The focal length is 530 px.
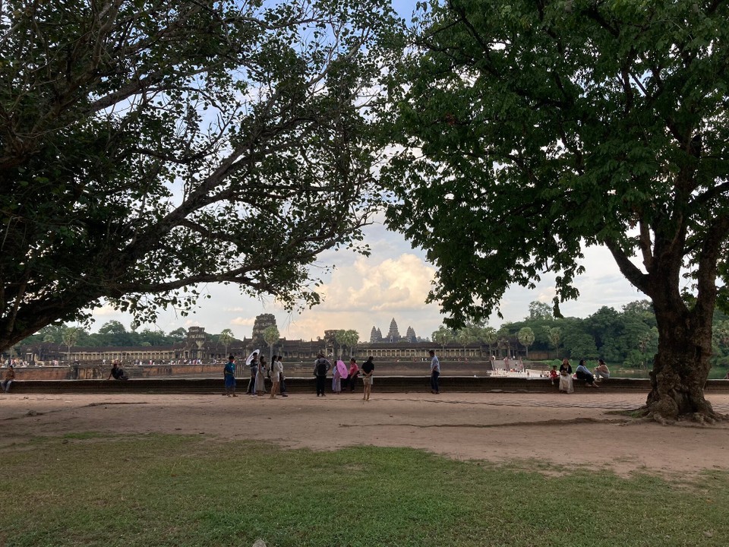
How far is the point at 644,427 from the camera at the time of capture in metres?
9.40

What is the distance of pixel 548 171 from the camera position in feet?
32.2

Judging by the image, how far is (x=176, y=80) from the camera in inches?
384

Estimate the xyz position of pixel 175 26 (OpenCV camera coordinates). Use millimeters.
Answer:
(-2990, -3889, 8406)

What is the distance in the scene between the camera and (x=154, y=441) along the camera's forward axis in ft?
25.6

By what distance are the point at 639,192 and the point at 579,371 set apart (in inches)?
451

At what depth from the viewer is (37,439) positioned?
8211 mm

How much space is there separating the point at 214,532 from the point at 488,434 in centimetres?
560

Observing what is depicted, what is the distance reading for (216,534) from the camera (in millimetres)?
3906

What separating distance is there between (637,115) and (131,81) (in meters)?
8.45

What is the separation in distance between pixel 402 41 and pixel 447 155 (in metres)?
2.68

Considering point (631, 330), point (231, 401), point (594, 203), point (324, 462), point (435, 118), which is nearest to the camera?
point (324, 462)

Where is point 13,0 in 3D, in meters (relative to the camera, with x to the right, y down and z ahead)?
(-4.44, -3.45, 6.73)

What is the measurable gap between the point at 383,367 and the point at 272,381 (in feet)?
126

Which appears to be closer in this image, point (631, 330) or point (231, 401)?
point (231, 401)

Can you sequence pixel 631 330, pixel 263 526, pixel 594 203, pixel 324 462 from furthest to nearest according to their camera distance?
1. pixel 631 330
2. pixel 594 203
3. pixel 324 462
4. pixel 263 526

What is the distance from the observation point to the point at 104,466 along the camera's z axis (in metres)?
6.01

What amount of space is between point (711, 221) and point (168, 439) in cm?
1042

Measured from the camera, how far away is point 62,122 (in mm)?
7754

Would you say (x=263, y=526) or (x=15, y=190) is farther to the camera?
(x=15, y=190)

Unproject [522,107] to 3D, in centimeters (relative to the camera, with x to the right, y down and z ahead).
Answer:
(257, -269, 864)

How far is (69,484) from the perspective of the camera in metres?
5.24

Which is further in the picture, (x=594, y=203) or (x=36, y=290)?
(x=36, y=290)
